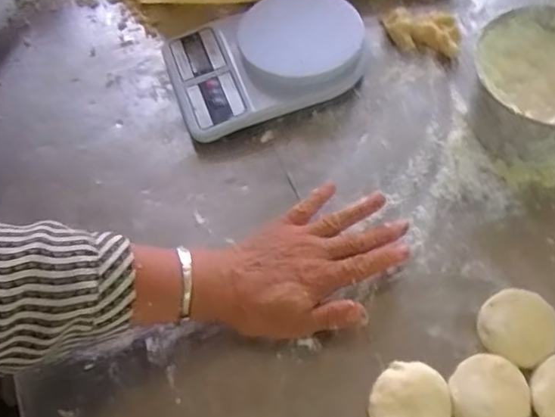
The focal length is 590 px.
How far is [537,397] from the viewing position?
0.465 meters

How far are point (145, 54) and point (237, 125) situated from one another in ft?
0.582

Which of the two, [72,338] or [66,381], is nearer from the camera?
[72,338]

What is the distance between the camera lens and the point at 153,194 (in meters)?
0.621

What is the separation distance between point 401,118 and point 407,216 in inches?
4.77

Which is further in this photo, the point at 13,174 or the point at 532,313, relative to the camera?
the point at 13,174

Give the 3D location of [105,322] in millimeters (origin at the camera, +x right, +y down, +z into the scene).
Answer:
(-126, 84, 455)

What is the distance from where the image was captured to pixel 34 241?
0.441 metres

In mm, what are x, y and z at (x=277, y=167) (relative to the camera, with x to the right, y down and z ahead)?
(2, -44, 620)

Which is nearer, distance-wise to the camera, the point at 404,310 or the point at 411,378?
the point at 411,378

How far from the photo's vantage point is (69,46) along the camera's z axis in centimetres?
74.1

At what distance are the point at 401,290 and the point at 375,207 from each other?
0.081m

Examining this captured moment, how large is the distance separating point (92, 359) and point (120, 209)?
0.161 metres

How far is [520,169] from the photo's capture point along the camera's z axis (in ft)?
1.933

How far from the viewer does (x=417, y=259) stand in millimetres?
552

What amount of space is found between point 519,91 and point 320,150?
215mm

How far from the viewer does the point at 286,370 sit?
1.674 feet

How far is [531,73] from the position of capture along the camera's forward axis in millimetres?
573

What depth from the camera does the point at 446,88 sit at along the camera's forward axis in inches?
25.25

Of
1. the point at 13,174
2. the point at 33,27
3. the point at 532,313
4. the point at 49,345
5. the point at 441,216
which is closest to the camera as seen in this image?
the point at 49,345

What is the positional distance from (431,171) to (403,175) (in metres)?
0.030

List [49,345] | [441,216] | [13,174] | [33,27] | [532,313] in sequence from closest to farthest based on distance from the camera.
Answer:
[49,345], [532,313], [441,216], [13,174], [33,27]

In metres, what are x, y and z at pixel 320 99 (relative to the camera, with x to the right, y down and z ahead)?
(0.048, -0.121, 0.642)
